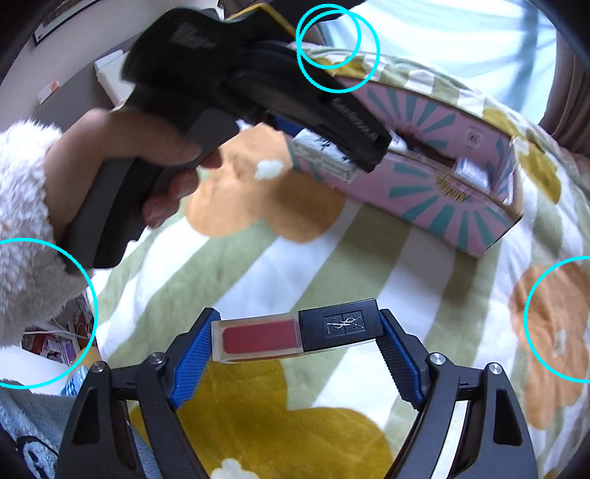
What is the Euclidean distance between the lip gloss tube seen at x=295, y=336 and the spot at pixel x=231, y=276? approximately 17.5 cm
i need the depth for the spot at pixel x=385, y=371 approximately 18.6 cm
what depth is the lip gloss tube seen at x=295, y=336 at approximately 9.4 cm
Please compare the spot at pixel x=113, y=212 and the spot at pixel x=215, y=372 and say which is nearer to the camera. the spot at pixel x=113, y=212
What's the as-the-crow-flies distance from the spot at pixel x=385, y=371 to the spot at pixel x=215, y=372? approximately 16.4 cm
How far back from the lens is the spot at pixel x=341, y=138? approximately 9.4 cm
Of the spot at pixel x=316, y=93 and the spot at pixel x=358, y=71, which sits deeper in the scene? the spot at pixel x=358, y=71
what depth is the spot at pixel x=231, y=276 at approximately 25.3 cm
